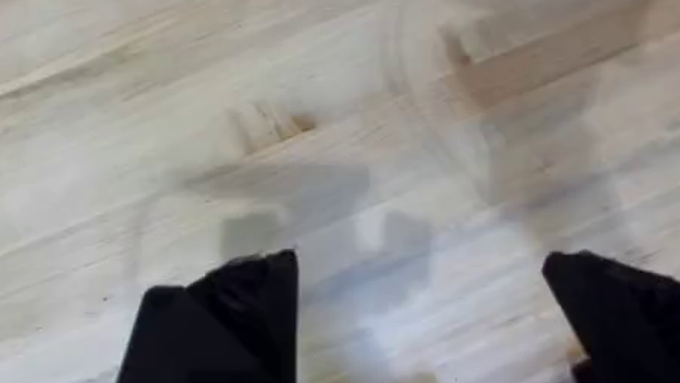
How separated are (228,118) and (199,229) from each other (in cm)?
11.0

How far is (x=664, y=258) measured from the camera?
581mm

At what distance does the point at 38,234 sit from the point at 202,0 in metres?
0.270

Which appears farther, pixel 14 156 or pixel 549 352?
pixel 549 352

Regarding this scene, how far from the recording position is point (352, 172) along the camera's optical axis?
538 millimetres

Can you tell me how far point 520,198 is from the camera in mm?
561

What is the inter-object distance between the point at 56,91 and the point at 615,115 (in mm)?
545

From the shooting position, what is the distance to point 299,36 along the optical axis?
536 mm

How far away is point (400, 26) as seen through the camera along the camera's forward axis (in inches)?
21.67

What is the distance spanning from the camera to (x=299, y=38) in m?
0.536

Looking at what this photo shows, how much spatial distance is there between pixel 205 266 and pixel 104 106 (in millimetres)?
178

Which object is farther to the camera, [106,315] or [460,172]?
[460,172]

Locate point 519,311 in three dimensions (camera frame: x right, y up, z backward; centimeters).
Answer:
(17.8, -12.0, -55.7)

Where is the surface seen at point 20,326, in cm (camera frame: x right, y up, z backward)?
(-30.0, -12.6, -48.8)

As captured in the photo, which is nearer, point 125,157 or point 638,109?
point 125,157

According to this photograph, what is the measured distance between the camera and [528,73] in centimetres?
56.7

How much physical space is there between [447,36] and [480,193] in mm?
157

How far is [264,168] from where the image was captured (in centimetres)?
52.6

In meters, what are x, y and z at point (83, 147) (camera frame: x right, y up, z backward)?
(-0.241, 0.042, -0.503)

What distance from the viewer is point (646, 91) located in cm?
58.4

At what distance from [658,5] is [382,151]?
12.43 inches
